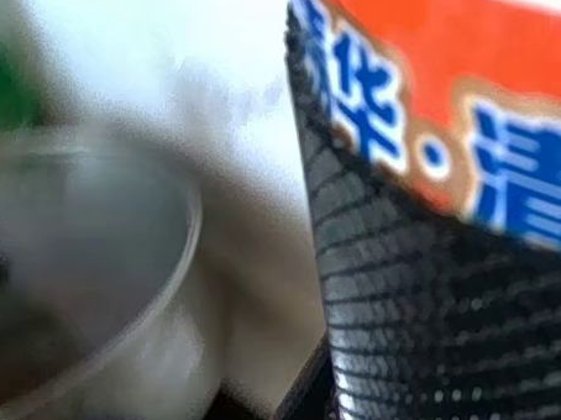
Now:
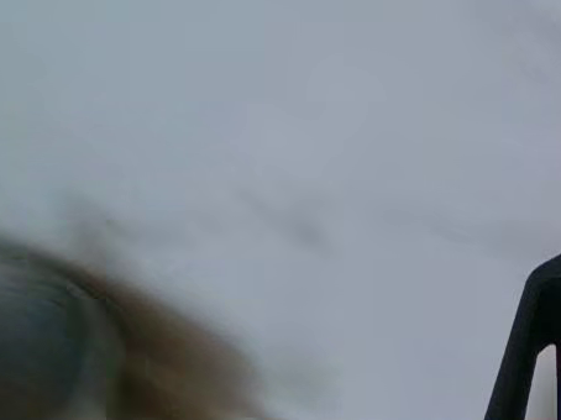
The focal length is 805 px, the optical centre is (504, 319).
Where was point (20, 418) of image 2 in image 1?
[99, 308]
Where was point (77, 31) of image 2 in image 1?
out of view
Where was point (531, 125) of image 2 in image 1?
out of view
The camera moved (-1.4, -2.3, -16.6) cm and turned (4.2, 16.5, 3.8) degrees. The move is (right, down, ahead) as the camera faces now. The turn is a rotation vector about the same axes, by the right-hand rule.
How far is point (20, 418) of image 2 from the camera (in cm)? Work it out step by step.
Same point in image 1: (99, 308)
Lens distortion: small
Without the rotation = (99, 308) rotated by (-4.2, -16.5, -3.8) degrees = (-252, 414)
Parallax in x = -252 - 20 = -272 px
Pixels from centre = -252 - 504 = -756 px
Depth = (focal length * move right - pixels from centre * move ahead) / parallax = (805 * (-1.4) - (-756) * (-16.6)) / (-272) = (-1127 - 12549.6) / (-272) = -13676.6 / (-272) = 50.3 cm
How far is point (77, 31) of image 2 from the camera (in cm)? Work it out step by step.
Same point in image 1: out of view, so can't triangulate
Depth ~ 45.5 cm
